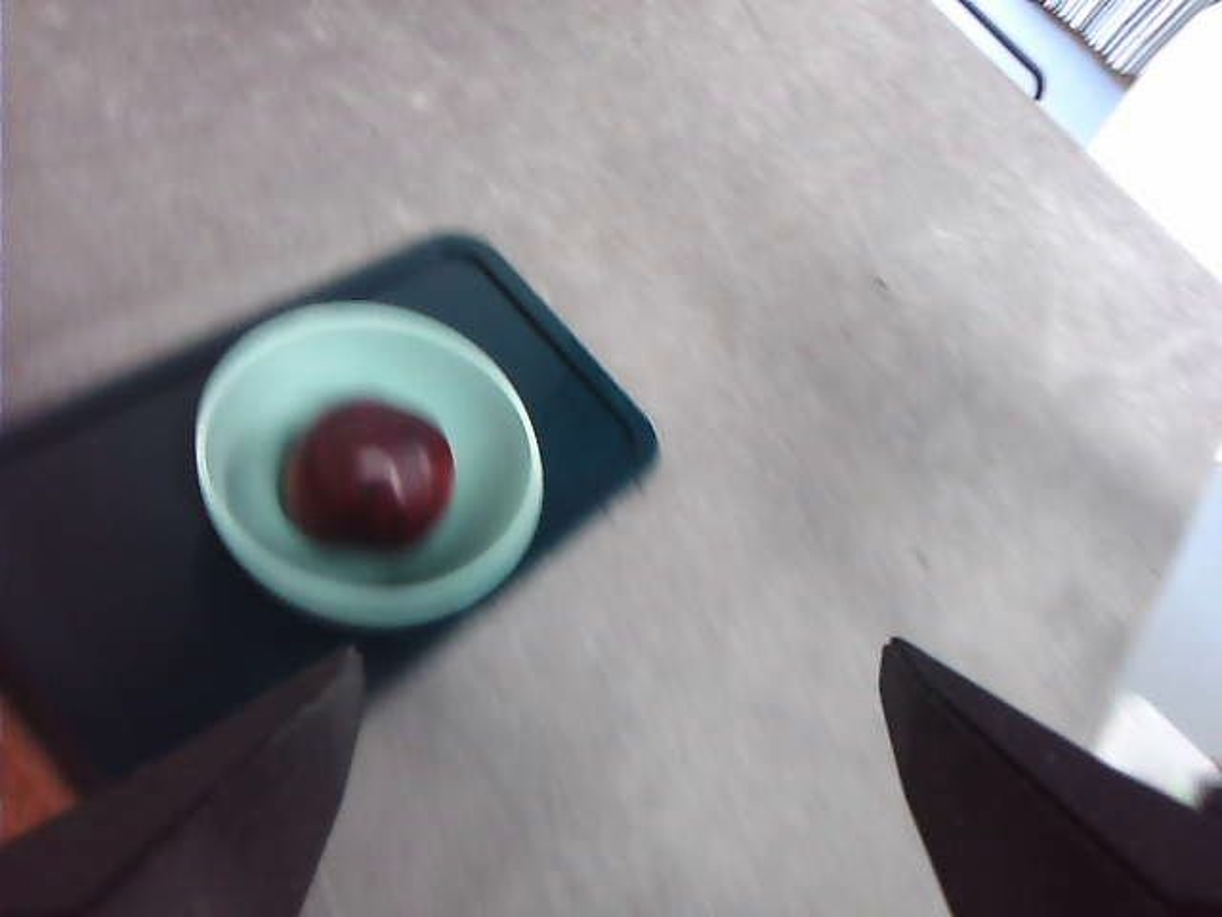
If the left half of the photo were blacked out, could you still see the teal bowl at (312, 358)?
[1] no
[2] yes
1
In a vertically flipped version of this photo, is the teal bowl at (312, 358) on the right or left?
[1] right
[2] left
2
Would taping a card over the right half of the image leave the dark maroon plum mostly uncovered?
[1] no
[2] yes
2
